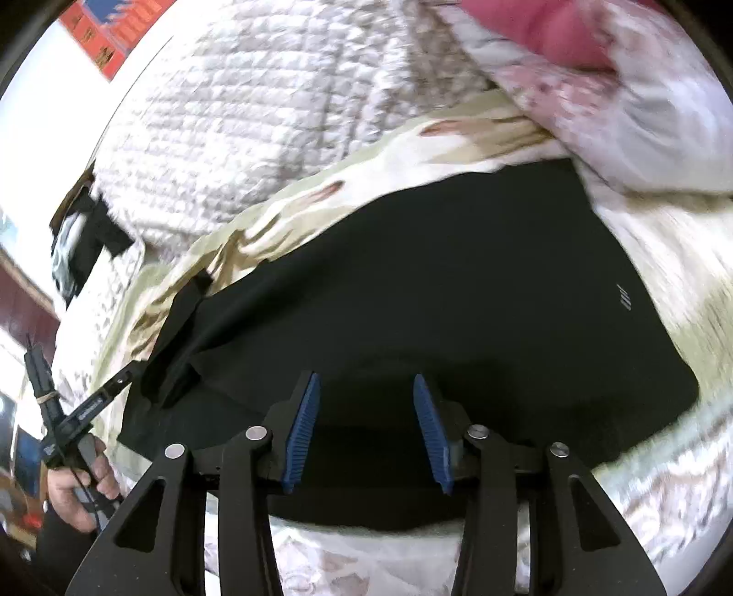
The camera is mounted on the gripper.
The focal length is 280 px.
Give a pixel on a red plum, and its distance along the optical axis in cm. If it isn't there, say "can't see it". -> can't see it
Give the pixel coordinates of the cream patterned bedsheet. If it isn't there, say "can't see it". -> (284, 215)
